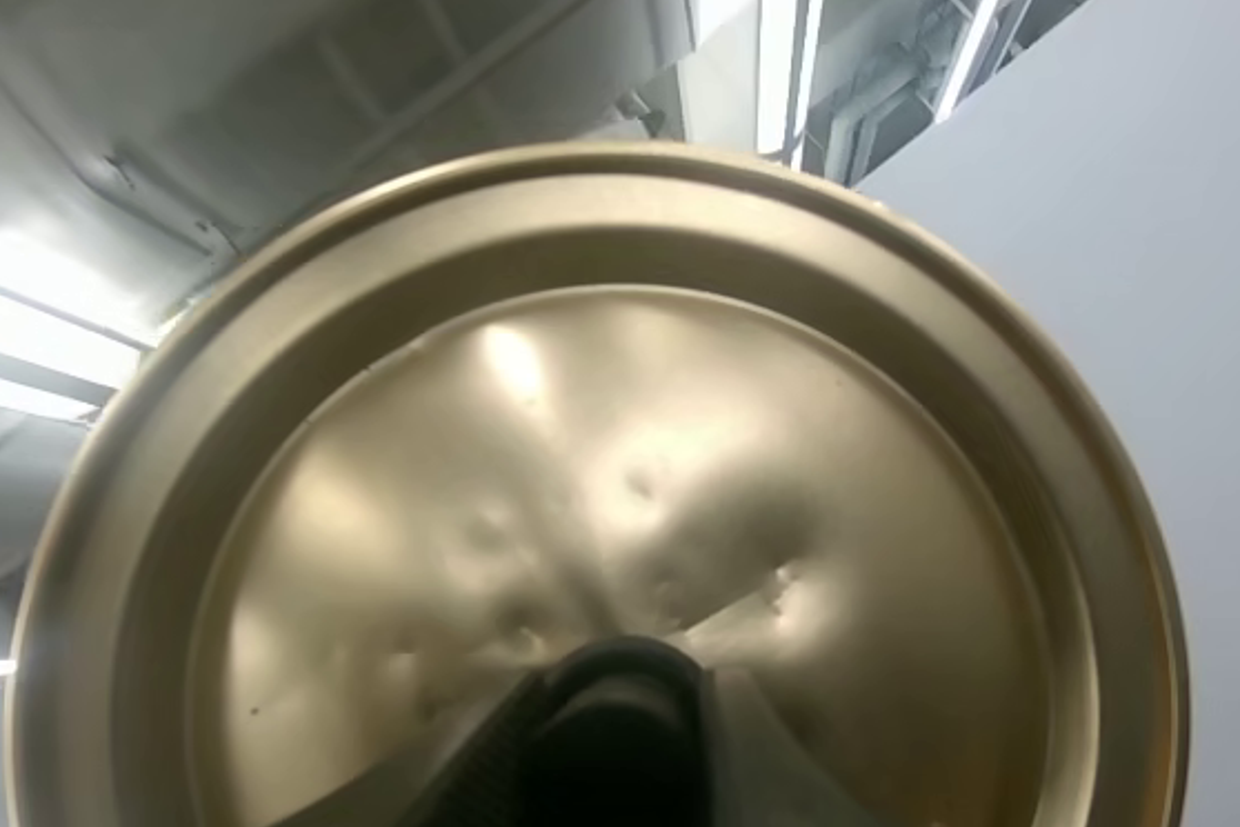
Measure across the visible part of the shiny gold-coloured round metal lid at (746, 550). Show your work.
True size ≈ 18.0 cm
Opposite edges: (61, 507), (1168, 577)
Apparent size = √((1168 − 61)² + (577 − 507)²) = 1109 px
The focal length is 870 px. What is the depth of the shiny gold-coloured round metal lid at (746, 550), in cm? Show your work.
Depth = focal length × true size / apparent size = 870 × 18.0 / 1109 = 14.1 cm
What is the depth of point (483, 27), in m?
1.851
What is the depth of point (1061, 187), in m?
0.435
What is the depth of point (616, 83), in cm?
228.3
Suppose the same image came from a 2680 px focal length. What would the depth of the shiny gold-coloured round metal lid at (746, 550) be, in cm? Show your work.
Depth = focal length × true size / apparent size = 2680 × 18.0 / 1109 = 43.5 cm
